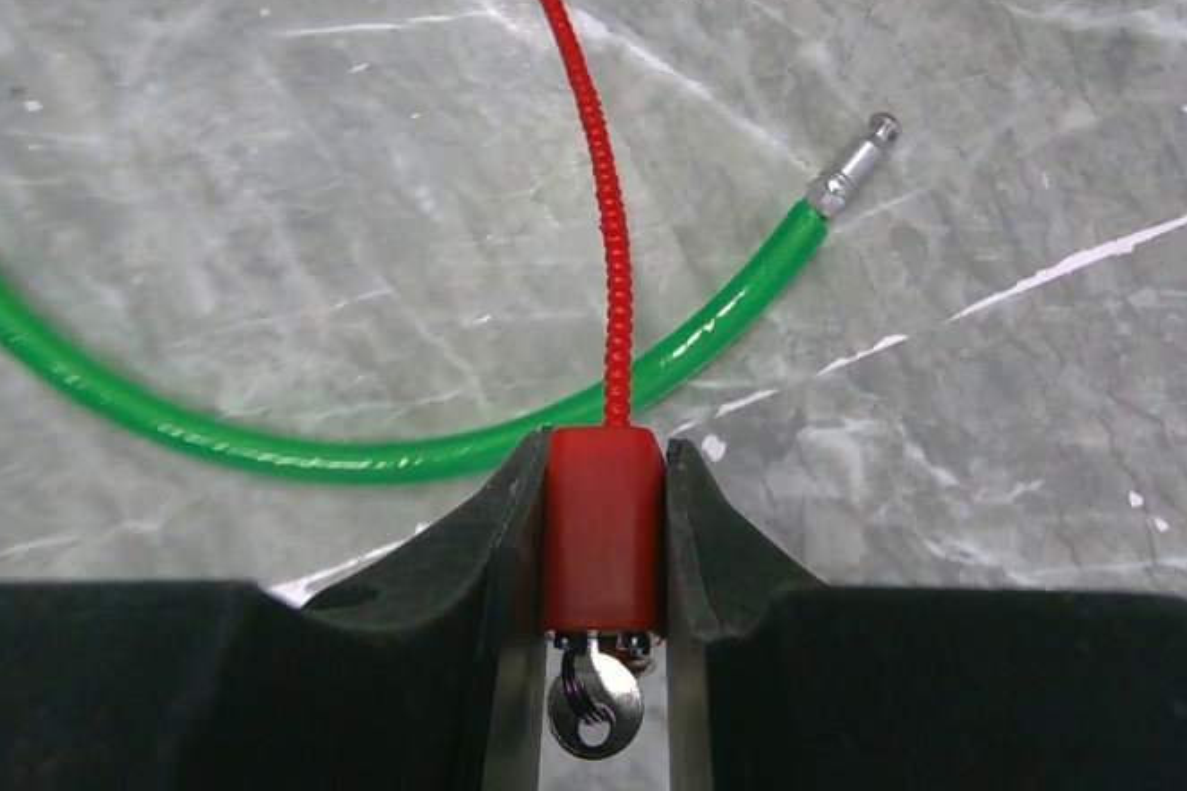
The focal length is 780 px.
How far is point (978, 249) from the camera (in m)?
0.22
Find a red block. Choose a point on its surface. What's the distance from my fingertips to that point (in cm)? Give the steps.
Where the fingertips would meet: at (614, 455), depth ≈ 14.9 cm
Red block: at (606, 469), depth ≈ 11.8 cm
Forward = object depth − fingertip depth = 11.8 − 14.9 = -3.1 cm
Right of the fingertips ≈ 0.0 cm
Down from the fingertips ≈ -0.2 cm
Total distance = √(forward² + right² + down²) = √((-3.1)² + 0.0² + (-0.2)²) = 3.1 cm
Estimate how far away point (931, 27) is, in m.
0.21
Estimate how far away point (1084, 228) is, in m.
0.22
